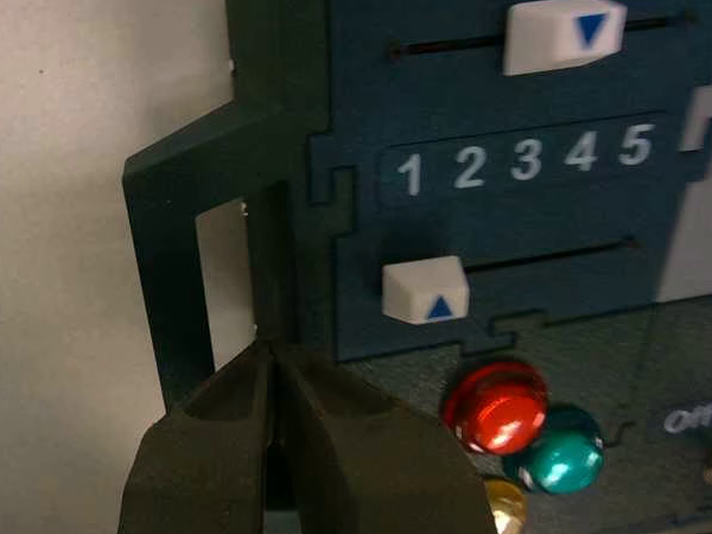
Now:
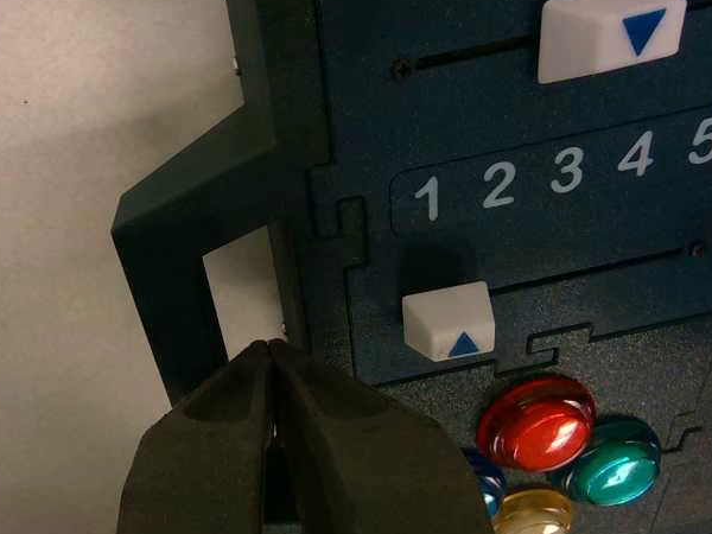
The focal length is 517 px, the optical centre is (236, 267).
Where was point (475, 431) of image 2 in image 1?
[442, 412]
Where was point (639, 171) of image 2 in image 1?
[583, 167]
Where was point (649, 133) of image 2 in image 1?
[592, 133]
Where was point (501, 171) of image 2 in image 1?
[472, 154]
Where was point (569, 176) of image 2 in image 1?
[528, 165]
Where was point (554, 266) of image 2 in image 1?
[513, 247]
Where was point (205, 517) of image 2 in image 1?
on the gripper
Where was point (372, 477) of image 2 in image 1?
on the gripper
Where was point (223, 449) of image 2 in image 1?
on the gripper
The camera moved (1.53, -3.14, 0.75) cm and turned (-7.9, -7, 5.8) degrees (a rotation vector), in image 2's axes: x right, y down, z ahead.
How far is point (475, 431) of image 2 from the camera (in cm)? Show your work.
Same point in image 1: (442, 412)
Lens distortion: small
Without the rotation = (442, 412) rotated by (7.9, 7, -5.8) degrees = (523, 319)
Disparity in y = 319 - 431 = -112 px
Pixels from centre = 319 - 267 = 52 px
Depth = (focal length · move down - pixels from centre · move ahead) / disparity = (517 · (-3.14) - 52 · 0.75) / (-112) = (-1623.38 - 39) / (-112) = -1662.38 / (-112) = 14.8 cm
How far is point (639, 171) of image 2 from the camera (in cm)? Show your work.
Same point in image 1: (583, 167)
Lens distortion: small
Without the rotation = (583, 167) rotated by (7.9, 7, -5.8) degrees = (684, 32)
Disparity in y = 32 - 171 = -139 px
Pixels from centre = 32 - 267 = -235 px
Depth = (focal length · move down - pixels from centre · move ahead) / disparity = (517 · (-3.14) - (-235) · 0.75) / (-139) = (-1623.38 - (-176.25)) / (-139) = -1447.13 / (-139) = 10.4 cm
